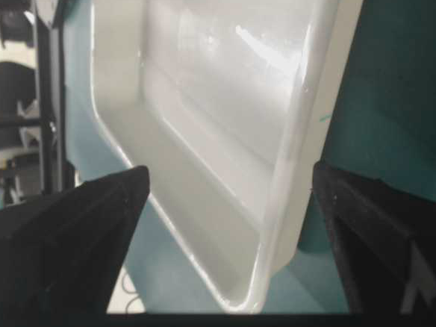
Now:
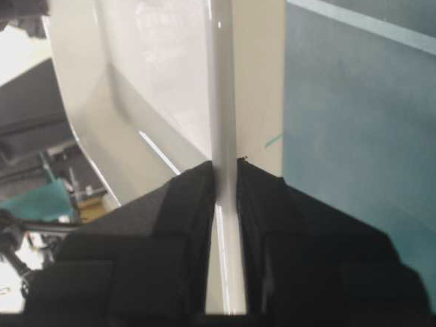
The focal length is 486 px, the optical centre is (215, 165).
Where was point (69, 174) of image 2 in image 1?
[15, 182]
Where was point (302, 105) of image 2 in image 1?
hidden
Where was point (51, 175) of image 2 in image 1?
out of view
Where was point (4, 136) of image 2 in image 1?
out of view
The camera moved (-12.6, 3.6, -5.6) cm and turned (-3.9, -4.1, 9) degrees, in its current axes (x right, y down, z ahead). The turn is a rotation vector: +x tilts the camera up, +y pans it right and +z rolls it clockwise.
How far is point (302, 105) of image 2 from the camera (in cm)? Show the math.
Same point in image 1: hidden, so can't triangulate
Estimated depth ≈ 51.1 cm
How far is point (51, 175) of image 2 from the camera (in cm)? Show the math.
Same point in image 1: out of view, so can't triangulate
Estimated depth ≈ 422.6 cm
